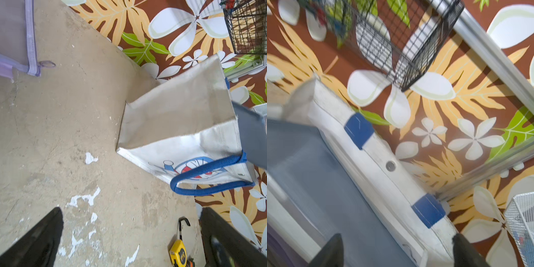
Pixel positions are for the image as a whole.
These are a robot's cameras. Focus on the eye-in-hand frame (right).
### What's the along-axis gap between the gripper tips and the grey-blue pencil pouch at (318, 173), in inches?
4.1 inches

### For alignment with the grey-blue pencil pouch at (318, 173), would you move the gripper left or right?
Left

